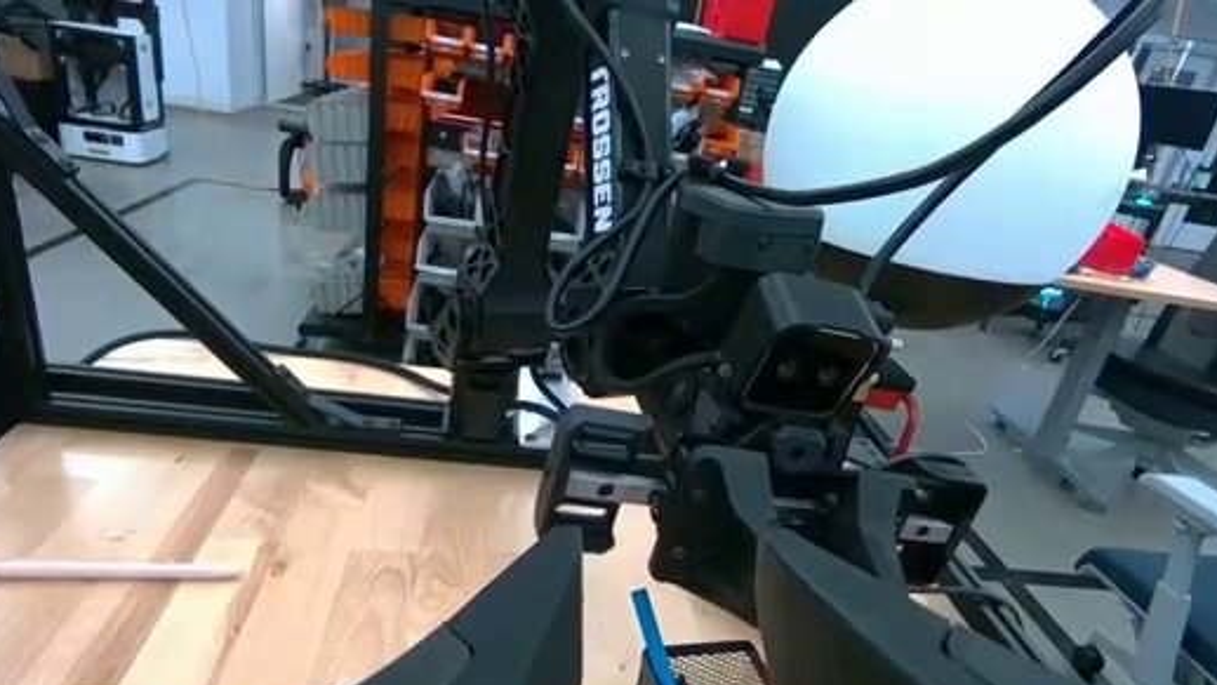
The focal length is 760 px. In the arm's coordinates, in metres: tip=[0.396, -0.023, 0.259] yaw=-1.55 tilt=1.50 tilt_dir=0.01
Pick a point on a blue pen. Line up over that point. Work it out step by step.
Blue pen: pixel (664, 672)
Where the gripper would land: below the image
Gap right in the image ≈ 0.043 m
Gap up in the image ≈ 0.157 m
Image right, in the arm's axes = (cos(yaw), sin(yaw)) = (cos(-1.55), sin(-1.55)) = (0.021, -1.000)
Image up, in the arm's axes = (-sin(yaw), cos(yaw)) = (1.000, 0.021)
Move = gap right · image right + gap up · image up = 0.043 · (0.021, -1.000) + 0.157 · (1.000, 0.021) = (0.158, -0.040) m
New position = tip + move = (0.396, -0.023) + (0.158, -0.040) = (0.554, -0.063) m
Distance to move = √(0.158² + (-0.040)²) = 0.163 m
Lined up to begin with (within 0.02 m)? 0.163 ≥ 0.02, so no
